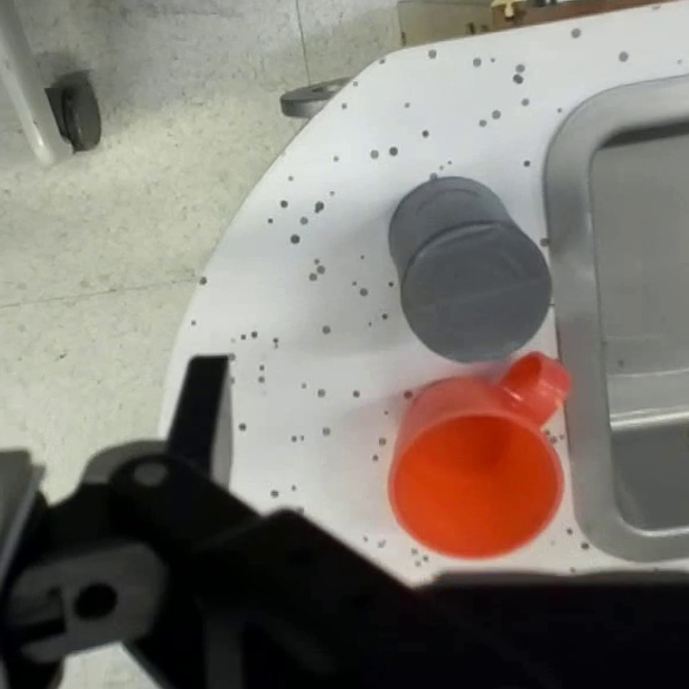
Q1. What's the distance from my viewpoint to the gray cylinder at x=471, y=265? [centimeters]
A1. 24.5 centimeters

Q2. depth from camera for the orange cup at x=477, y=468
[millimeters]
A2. 278 millimeters

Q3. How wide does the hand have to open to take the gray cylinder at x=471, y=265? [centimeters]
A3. 4.1 centimeters

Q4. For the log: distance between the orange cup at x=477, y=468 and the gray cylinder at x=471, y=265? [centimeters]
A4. 7.3 centimeters

